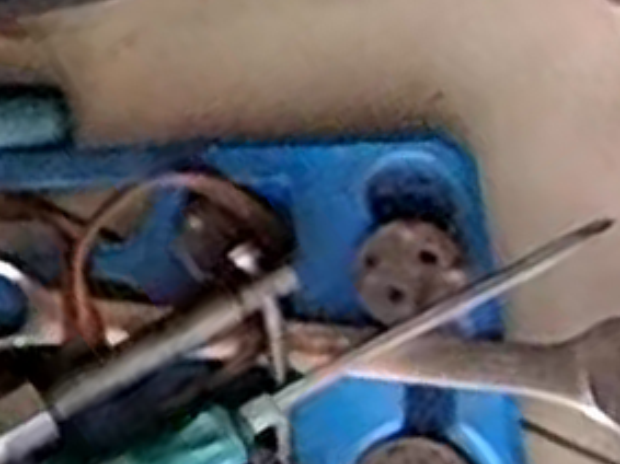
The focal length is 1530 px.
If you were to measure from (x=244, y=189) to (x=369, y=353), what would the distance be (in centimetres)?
7.6

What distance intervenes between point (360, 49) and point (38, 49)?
0.418 ft

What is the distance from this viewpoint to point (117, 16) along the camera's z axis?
0.595 m

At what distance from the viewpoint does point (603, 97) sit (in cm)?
61.5

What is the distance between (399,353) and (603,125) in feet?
0.480

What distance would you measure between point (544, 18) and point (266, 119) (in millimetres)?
123

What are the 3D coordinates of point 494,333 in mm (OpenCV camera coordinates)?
(64, 35, 537)

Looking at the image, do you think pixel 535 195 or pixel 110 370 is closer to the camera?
pixel 110 370

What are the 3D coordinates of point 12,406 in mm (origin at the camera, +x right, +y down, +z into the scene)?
(-96, 56, 490)

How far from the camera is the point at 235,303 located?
0.518m

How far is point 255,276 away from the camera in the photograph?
0.520m

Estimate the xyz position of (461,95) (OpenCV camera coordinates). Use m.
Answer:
(0.060, -0.054, 0.611)

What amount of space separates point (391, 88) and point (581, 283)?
0.107m

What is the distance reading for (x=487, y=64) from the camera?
61.6cm

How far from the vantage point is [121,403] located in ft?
1.688

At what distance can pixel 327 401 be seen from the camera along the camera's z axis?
0.527 metres

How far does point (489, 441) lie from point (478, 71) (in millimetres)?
160

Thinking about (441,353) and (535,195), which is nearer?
(441,353)

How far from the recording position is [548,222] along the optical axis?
23.31 inches

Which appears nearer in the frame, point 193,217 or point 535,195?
point 193,217

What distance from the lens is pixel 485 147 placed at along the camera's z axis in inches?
23.75
